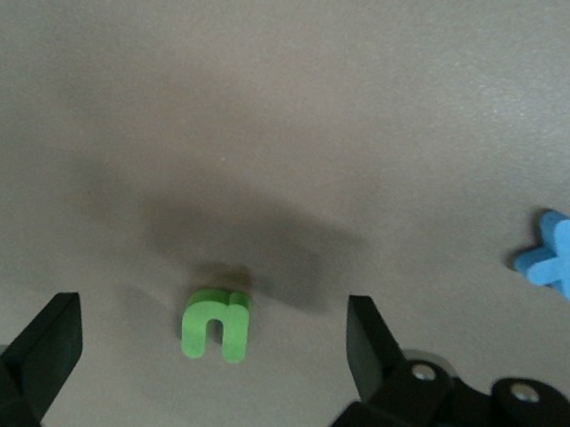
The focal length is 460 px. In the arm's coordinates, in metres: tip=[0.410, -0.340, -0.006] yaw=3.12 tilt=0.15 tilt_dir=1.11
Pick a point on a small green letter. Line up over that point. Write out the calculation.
Small green letter: at (221, 306)
Going straight down, the gripper lands at: (214, 322)
Gap right in the picture ~ 0.004 m
Gap up in the picture ~ 0.009 m
Picture right, in the arm's axes = (cos(yaw), sin(yaw)) = (cos(3.12), sin(3.12)) = (-1.000, 0.022)
Picture up, in the arm's axes = (-sin(yaw), cos(yaw)) = (-0.022, -1.000)
Move = gap right * picture right + gap up * picture up = 0.004 * (-1.000, 0.022) + 0.009 * (-0.022, -1.000) = (-0.004, -0.009) m
Goal = tip + move = (0.410, -0.340) + (-0.004, -0.009) = (0.406, -0.349) m
Distance to move = sqrt((-0.004)**2 + (-0.009)**2) = 0.010 m
Lined up before moving (within 0.02 m)? 0.010 < 0.02, so yes
